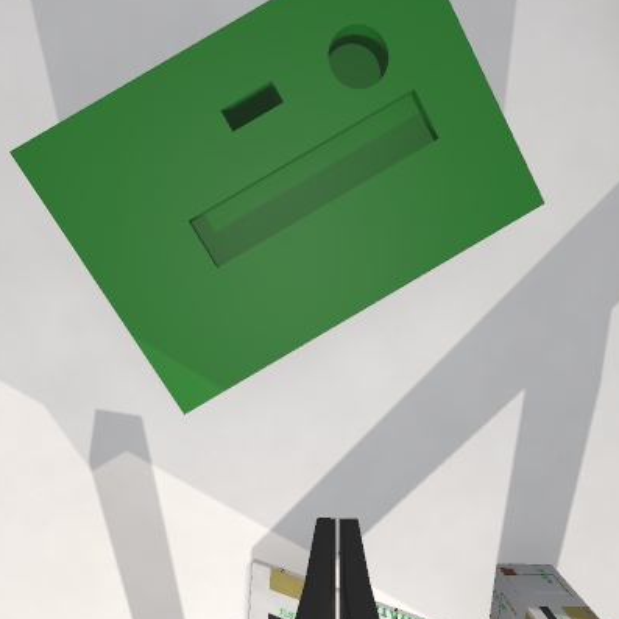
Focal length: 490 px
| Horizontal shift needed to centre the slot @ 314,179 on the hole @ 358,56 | 6.0 cm |
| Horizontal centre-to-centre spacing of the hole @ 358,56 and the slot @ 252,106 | 5.6 cm |
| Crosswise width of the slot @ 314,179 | 2.6 cm |
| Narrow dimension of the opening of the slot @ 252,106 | 1.1 cm |
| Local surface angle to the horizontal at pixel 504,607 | 90° |
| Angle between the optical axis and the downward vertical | 6° |
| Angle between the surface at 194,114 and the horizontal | 0° |
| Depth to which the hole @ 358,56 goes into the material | 2.1 cm |
